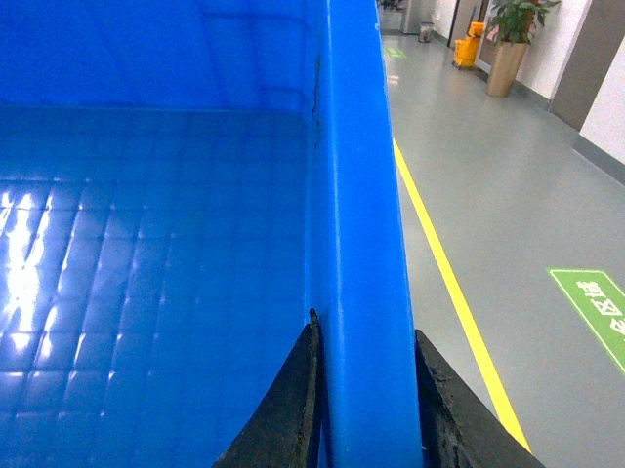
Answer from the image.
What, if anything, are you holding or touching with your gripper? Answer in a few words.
The edge of a large blue object
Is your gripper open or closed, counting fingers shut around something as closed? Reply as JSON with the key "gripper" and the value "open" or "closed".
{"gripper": "closed"}
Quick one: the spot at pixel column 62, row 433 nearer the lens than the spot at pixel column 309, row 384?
no
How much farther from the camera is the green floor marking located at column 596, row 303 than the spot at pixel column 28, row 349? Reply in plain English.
The green floor marking located at column 596, row 303 is farther by 146.0 centimeters.
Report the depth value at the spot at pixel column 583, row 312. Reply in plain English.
Looks like 162.7 centimeters.
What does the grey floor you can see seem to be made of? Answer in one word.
Concrete
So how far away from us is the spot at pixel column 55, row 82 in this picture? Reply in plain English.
Roughly 26.4 centimeters.
